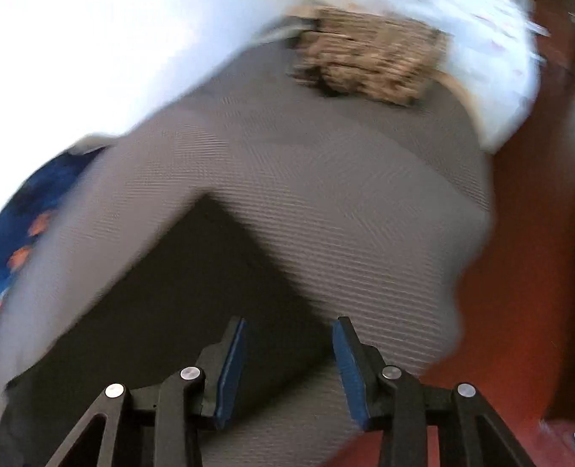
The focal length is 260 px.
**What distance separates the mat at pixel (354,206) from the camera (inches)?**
Its depth is about 8.1 inches.

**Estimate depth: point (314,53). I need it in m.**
Looks like 0.377 metres.

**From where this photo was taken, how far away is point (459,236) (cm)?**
I'd estimate 18.2 centimetres.

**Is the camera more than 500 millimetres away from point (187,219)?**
no

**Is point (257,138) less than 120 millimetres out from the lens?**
no

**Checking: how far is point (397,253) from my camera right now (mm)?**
Depth: 175 millimetres.

